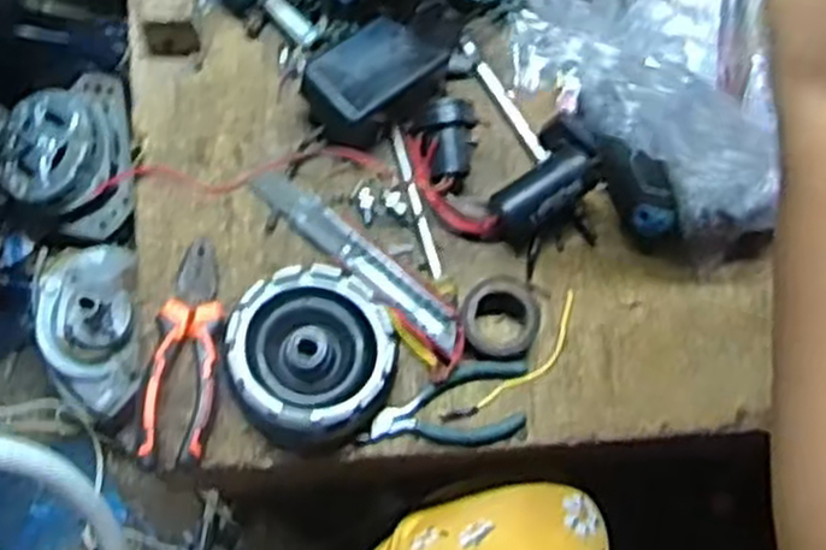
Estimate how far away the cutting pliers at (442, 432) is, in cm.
59.9
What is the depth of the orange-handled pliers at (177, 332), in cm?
60.8
